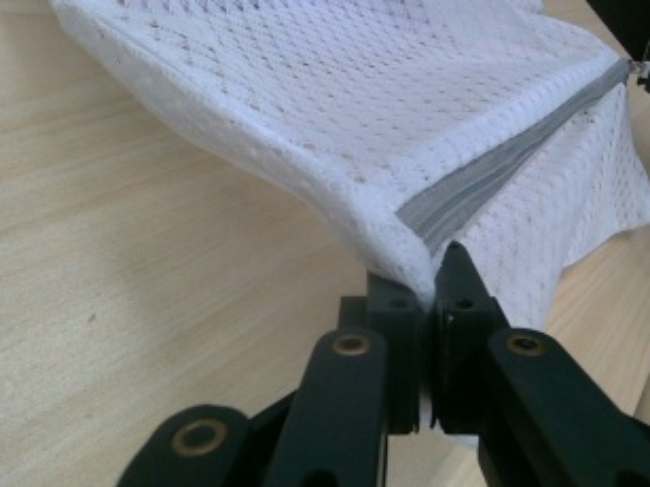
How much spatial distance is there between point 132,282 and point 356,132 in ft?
0.299

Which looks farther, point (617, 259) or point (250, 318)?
point (617, 259)

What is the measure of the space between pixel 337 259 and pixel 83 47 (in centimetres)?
10.7

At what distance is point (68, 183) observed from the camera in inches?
5.50

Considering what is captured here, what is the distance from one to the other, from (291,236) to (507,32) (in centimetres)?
19.2

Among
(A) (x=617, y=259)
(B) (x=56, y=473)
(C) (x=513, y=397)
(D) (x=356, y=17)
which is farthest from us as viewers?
(A) (x=617, y=259)

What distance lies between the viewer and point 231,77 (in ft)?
0.565

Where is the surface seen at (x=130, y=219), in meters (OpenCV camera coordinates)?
(-0.058, -0.007, 0.143)

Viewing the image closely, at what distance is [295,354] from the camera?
148 millimetres

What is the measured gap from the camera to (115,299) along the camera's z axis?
0.132 metres

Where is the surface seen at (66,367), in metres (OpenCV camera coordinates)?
(-0.064, 0.031, 0.120)

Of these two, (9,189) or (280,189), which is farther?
(280,189)

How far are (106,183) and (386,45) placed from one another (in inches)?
5.86

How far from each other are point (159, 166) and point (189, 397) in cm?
7.4

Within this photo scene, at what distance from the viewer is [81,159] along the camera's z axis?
0.144 m

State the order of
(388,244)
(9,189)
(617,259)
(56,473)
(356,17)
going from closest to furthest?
(388,244)
(56,473)
(9,189)
(356,17)
(617,259)

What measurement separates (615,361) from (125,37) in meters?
0.249

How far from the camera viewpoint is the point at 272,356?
5.68 inches

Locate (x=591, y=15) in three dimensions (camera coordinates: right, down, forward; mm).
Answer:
(278, -238, 452)

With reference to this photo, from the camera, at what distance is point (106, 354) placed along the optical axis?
0.125 meters

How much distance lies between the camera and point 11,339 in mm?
118

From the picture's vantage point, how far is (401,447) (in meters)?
0.150

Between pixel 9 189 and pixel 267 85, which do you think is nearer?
pixel 9 189
